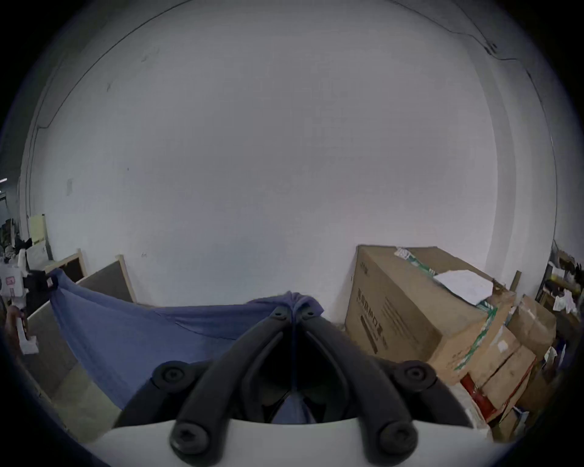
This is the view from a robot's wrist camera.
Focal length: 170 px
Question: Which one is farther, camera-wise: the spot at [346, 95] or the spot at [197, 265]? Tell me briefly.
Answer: The spot at [197, 265].

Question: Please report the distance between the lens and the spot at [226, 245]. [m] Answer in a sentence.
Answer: That's 0.811 m.

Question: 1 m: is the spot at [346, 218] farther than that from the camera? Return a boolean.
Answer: false

